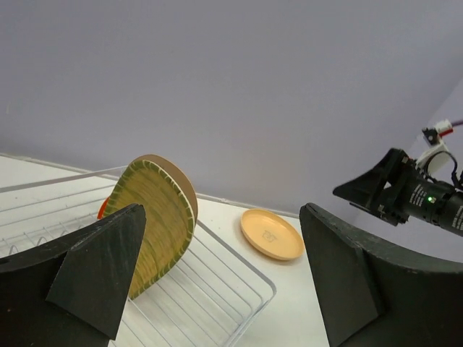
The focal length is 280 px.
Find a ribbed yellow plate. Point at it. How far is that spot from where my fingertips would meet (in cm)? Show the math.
Where the fingertips would meet: pixel (222, 208), depth ≈ 14.9 cm
Ribbed yellow plate: pixel (155, 217), depth ≈ 45.7 cm
Ahead = object depth - fingertip depth = 45.7 - 14.9 = 30.8 cm
Right of the fingertips ≈ -12.0 cm
Down from the fingertips ≈ 4.8 cm
Distance = sqrt(ahead^2 + right^2 + down^2) = sqrt(30.8^2 + (-12.0)^2 + 4.8^2) = 33.4 cm
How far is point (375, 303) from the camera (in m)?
0.074
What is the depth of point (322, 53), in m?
0.719
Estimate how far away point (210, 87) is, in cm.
70.3
